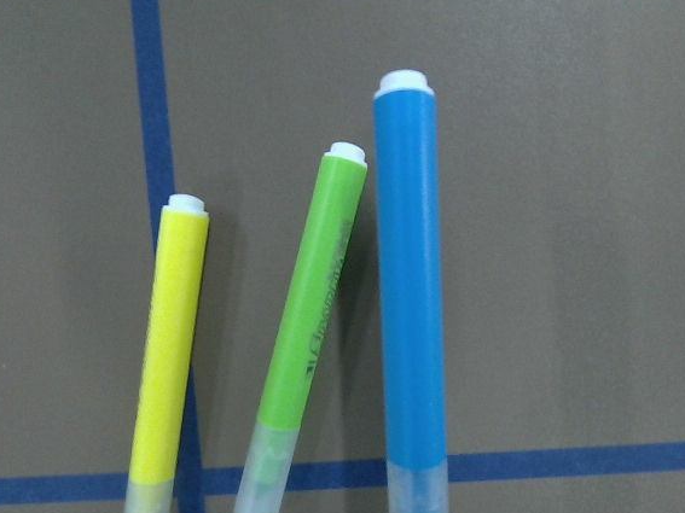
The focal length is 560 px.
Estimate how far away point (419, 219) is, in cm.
12.7
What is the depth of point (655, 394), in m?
0.196
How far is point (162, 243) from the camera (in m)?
0.190
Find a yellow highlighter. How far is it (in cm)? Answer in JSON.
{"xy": [184, 225], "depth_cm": 18.9}
